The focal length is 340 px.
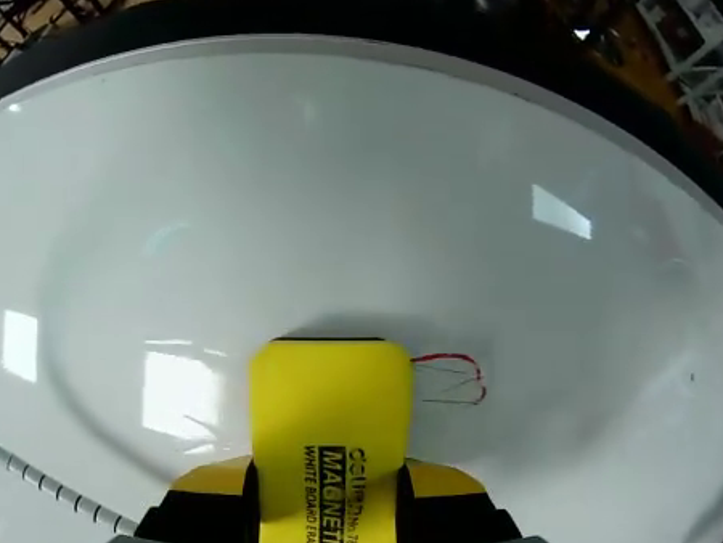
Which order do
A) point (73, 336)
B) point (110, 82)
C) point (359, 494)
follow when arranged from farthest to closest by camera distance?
point (110, 82) > point (73, 336) > point (359, 494)

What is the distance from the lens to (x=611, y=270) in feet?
0.44

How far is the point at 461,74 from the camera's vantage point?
0.14m

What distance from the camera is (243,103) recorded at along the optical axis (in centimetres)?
13.6

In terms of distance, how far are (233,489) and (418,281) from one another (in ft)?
0.31

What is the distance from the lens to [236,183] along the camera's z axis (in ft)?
0.43

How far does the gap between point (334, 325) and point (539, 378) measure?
0.294 feet

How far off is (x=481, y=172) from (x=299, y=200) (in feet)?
0.25

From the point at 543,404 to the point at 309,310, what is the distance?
10.8 centimetres

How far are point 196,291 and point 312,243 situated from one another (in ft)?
0.16

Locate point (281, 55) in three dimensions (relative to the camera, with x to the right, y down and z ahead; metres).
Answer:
(-0.036, -0.110, 0.141)

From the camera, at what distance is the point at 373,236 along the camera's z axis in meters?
0.13

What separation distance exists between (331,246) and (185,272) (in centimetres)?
6.0

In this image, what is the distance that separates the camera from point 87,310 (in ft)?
0.39

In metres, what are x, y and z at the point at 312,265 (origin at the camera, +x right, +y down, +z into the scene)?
(-0.018, -0.002, 0.127)

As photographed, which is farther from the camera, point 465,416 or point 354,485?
point 465,416

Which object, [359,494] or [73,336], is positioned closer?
[359,494]

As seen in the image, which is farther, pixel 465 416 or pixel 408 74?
pixel 408 74

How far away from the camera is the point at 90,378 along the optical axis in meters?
0.11

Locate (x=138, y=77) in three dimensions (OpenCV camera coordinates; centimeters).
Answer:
(-11.9, -11.6, 13.8)

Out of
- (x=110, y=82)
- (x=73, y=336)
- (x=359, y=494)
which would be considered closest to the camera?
(x=359, y=494)

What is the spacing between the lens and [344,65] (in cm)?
14.1

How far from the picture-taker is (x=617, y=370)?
128 mm
